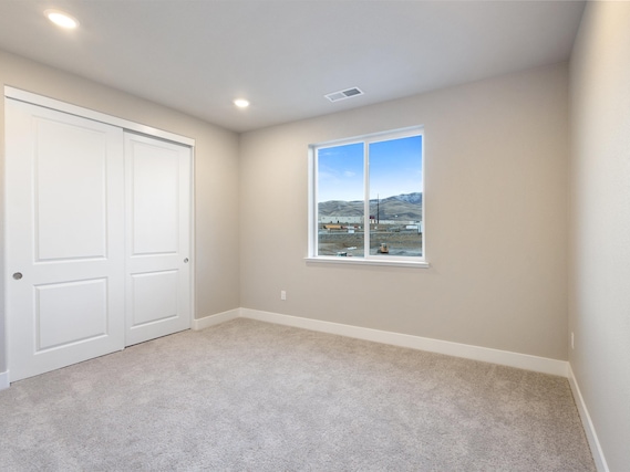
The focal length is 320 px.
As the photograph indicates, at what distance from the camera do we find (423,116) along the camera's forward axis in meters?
3.31

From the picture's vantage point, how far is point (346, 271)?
152 inches

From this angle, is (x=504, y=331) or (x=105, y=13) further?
(x=504, y=331)

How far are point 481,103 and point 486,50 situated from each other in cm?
58

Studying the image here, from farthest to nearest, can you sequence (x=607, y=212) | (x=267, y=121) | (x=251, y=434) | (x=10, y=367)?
(x=267, y=121) → (x=10, y=367) → (x=251, y=434) → (x=607, y=212)

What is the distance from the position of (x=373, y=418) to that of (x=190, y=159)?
3.55m

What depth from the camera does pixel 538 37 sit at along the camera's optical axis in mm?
2315

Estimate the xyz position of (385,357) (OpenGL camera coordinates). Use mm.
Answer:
(700, -1196, -3145)

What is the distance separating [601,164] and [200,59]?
9.52ft

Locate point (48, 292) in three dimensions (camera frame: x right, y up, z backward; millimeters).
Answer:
(-2348, -499, -2940)

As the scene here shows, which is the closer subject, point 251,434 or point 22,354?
point 251,434

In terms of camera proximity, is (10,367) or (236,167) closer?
(10,367)

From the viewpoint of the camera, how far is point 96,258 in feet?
10.7

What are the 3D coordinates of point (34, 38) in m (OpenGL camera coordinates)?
(-2.08, 1.47, -2.48)

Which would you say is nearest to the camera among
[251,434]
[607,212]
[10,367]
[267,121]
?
[607,212]

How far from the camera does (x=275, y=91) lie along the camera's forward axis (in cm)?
331

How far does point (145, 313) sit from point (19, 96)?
2.29m

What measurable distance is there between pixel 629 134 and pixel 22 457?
3332 millimetres

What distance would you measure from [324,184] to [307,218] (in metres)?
0.51

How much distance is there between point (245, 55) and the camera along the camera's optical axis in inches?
105

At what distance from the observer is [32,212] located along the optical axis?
2.83 meters

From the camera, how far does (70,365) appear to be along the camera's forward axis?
3053mm

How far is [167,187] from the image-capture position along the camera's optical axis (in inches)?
154
